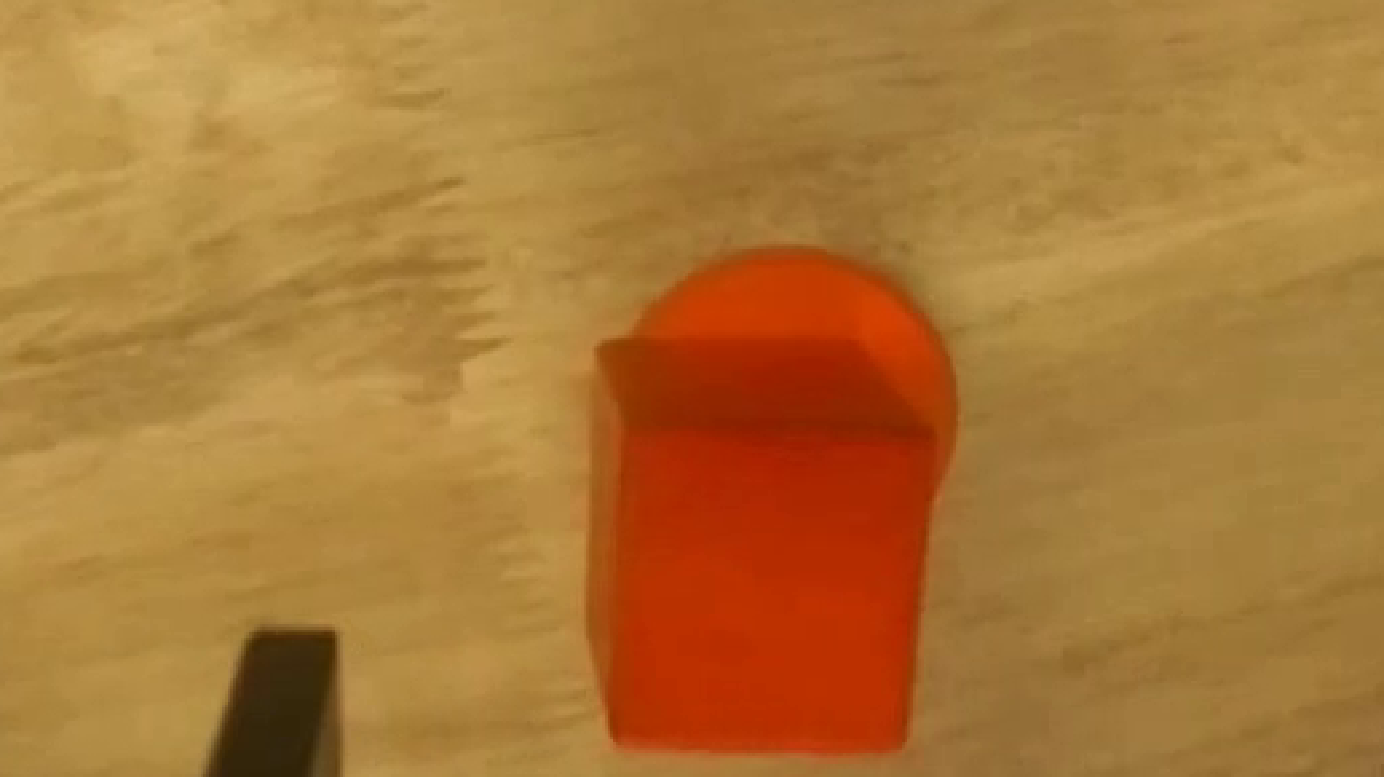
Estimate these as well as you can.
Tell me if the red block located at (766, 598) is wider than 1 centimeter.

yes

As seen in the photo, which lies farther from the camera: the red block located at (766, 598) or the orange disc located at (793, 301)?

orange disc

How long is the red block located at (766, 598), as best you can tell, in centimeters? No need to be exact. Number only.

4

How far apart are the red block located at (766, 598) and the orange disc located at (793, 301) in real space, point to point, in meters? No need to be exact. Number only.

0.04

